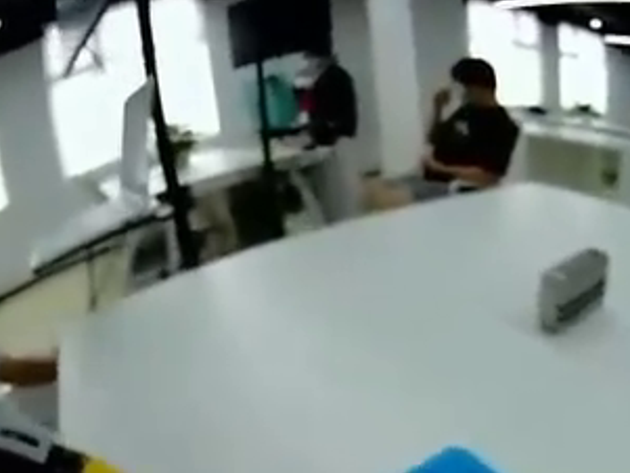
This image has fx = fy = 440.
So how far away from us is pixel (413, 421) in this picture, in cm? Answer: Roughly 32.7 cm.
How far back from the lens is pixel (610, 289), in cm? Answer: Roughly 49.2 cm.
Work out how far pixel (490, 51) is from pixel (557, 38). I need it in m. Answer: Roughly 1.192 m.
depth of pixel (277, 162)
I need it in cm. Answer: Roughly 222.9 cm.
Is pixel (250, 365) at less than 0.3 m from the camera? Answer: No.
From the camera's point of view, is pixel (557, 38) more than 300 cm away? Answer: Yes.
